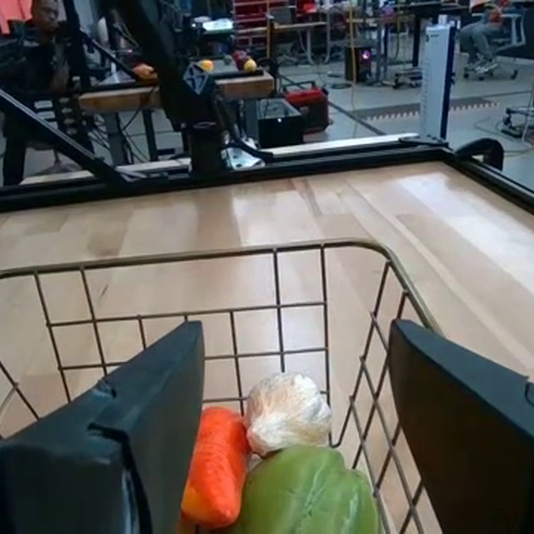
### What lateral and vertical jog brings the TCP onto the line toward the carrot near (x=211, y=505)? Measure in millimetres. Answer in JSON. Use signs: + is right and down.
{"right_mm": -24, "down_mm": 80}

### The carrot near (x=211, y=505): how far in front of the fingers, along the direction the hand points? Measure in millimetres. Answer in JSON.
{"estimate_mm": 33}

